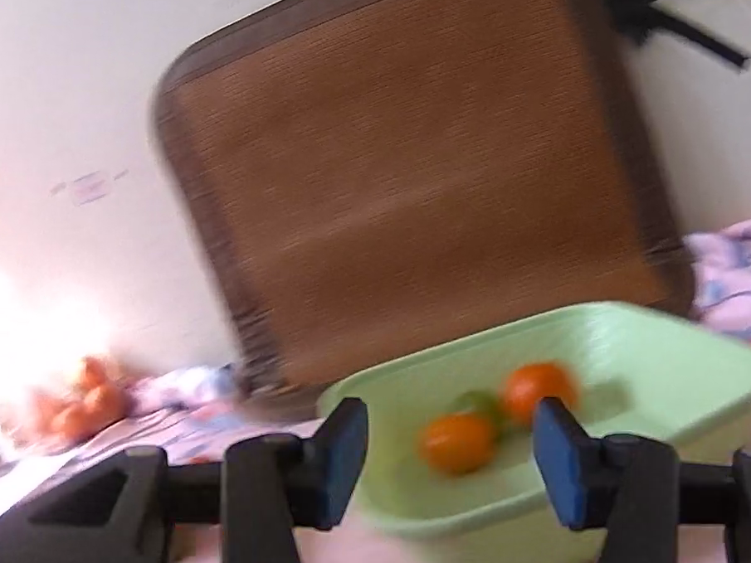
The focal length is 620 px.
- To blur out the part of the pale green basket near (657, 376) for privacy, which half of the image should I blur, right or left?
= right
- Suppose a fan blew on the pale green basket near (657, 376) from the side that faces away from the centre of the picture. Which way would it get pushed, right or left?
= left
